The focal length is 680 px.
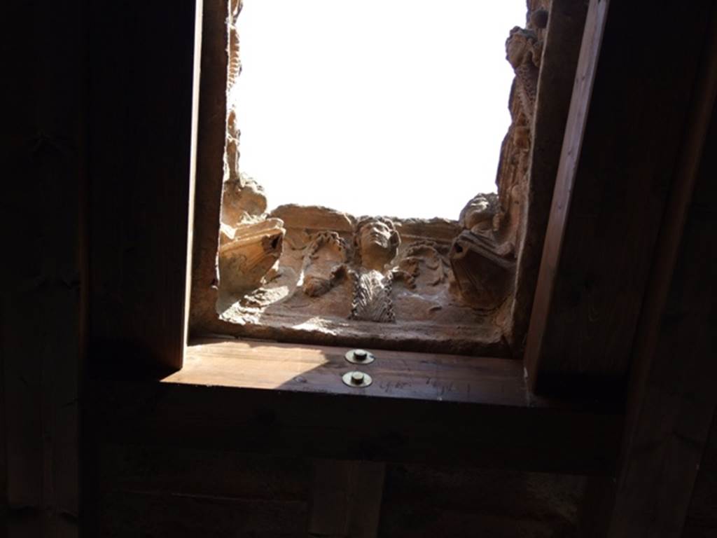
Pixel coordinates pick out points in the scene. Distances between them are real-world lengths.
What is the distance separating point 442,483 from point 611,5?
4.00 ft

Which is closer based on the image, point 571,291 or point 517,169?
point 571,291

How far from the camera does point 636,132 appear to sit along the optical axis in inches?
54.6

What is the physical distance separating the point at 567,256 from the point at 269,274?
3.01ft

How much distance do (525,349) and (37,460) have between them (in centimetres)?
120

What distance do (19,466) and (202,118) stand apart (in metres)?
0.89

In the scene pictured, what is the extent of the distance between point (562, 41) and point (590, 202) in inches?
14.9

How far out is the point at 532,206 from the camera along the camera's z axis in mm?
1643

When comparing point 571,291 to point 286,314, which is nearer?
point 571,291

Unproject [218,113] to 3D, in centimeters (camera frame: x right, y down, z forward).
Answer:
(-33, -36, 159)

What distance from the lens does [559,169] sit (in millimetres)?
1576

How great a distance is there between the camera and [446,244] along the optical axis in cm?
230

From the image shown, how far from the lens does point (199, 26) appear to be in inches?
56.2

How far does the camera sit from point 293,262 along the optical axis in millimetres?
2203

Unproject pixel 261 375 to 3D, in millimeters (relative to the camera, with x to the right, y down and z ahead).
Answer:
(-230, 251, 1616)

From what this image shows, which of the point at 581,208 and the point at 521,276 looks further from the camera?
the point at 521,276

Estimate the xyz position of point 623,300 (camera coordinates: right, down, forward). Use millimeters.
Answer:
(593, 70, 1527)

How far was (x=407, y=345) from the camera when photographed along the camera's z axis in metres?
1.82

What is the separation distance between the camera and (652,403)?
150cm

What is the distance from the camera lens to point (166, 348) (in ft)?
5.21

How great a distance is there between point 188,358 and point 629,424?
105cm
